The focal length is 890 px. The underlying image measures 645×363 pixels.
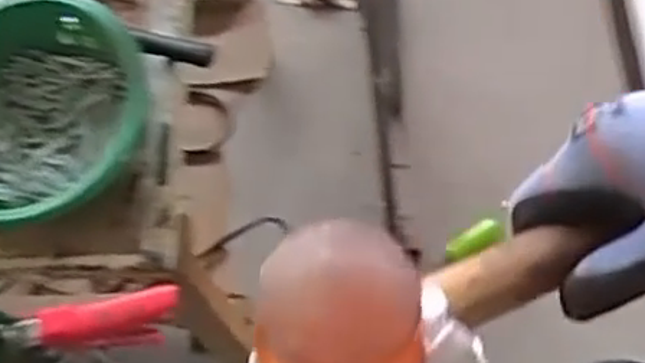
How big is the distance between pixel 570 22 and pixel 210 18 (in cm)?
81.4

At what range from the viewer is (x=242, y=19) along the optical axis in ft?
4.292

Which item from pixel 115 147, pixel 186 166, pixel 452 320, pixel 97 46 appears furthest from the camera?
pixel 186 166

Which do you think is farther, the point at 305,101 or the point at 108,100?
the point at 305,101

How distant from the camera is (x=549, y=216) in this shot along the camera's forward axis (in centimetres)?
38.7

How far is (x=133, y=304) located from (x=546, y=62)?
1248 mm

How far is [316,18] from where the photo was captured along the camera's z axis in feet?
5.212

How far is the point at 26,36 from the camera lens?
34.56 inches

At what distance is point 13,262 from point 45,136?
0.437ft

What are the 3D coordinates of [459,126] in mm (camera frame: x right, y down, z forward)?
(283, -114, 1817)

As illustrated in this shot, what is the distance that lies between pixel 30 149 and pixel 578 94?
123.9 centimetres

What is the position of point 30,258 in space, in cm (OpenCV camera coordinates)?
(-26.2, 6.9, 80.8)

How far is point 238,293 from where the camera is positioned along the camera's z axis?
3.748ft

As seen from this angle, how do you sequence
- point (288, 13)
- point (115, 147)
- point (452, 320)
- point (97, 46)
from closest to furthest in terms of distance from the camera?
1. point (452, 320)
2. point (115, 147)
3. point (97, 46)
4. point (288, 13)

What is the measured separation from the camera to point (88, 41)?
87.7 cm

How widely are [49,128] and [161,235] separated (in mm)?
172

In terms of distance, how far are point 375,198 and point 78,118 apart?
24.44 inches

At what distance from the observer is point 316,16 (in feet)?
5.207

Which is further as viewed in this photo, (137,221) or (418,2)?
(418,2)

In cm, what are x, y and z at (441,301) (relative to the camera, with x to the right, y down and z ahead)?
(4.8, 4.9, 35.7)

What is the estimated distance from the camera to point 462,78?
175.8cm

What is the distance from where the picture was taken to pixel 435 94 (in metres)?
1.753

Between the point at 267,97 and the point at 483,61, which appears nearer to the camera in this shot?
the point at 267,97
